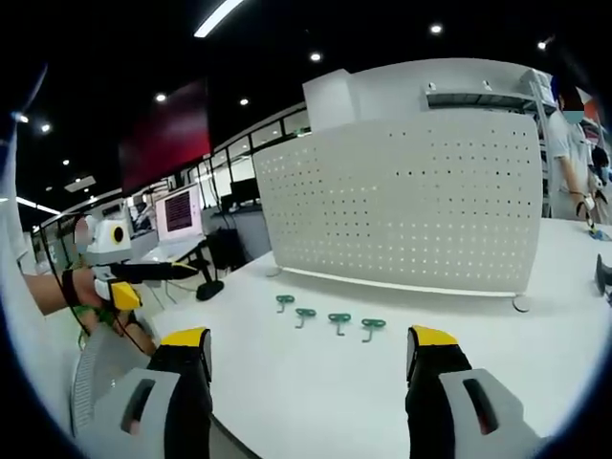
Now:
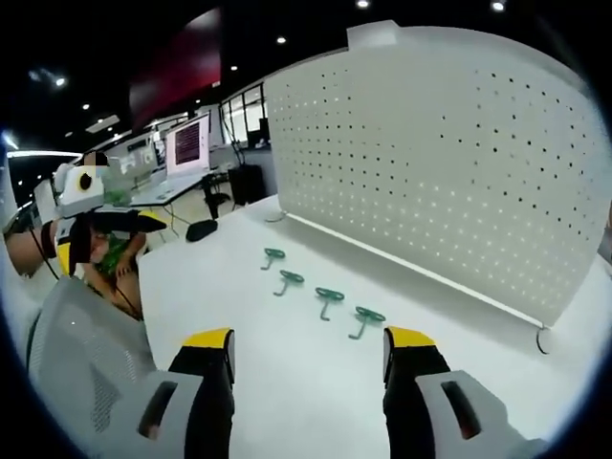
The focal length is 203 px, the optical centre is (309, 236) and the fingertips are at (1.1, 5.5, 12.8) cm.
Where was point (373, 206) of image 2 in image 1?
[356, 248]
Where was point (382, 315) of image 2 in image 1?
[382, 320]
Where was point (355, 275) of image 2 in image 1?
[354, 302]
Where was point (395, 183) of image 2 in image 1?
[370, 226]
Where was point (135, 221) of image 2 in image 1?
[168, 271]
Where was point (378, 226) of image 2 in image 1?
[363, 262]
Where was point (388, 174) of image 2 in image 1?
[365, 221]
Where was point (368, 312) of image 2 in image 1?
[371, 322]
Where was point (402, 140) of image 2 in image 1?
[372, 193]
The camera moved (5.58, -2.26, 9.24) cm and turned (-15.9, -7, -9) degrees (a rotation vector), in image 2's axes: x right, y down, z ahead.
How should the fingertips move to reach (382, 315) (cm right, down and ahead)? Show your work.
Match in image 1: (382, 320)
Lens distortion: too large to triangulate
Depth by eye ≈ 23.8 cm
Right of the camera ≈ 9.5 cm
Down from the camera ≈ 10.3 cm
From the fingertips = (right, down, depth) − fingertips = (9.5, 10.3, 23.8) − (1.1, 5.5, 12.8) = (8.4, 4.8, 11.0) cm
Would the fingertips close on that exact spot? no
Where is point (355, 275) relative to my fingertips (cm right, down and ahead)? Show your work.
Match in image 1: (354, 302)
Lens distortion: too large to triangulate
Depth by eye ≈ 33.0 cm
Right of the camera ≈ 7.8 cm
Down from the camera ≈ 6.6 cm
From the fingertips = (right, down, depth) − fingertips = (7.8, 6.6, 33.0) − (1.1, 5.5, 12.8) = (6.7, 1.1, 20.2) cm
Would the fingertips close on that exact spot? no
